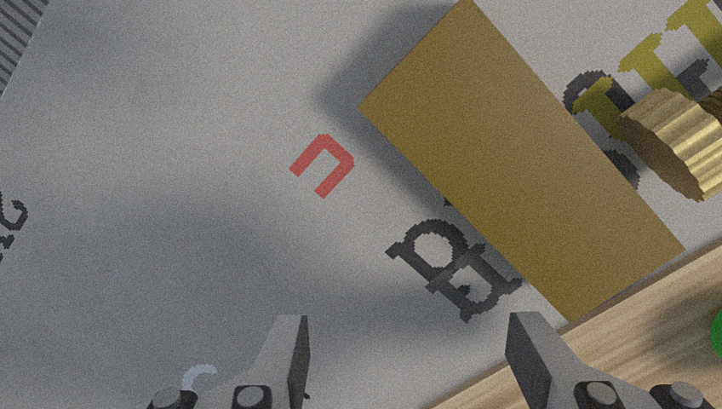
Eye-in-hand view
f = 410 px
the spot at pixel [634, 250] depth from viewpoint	0.089 metres
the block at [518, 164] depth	0.085 metres
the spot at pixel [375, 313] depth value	0.124 metres
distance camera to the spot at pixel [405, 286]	0.120 metres
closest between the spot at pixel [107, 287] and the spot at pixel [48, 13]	the spot at pixel [48, 13]
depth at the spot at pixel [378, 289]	0.121 metres
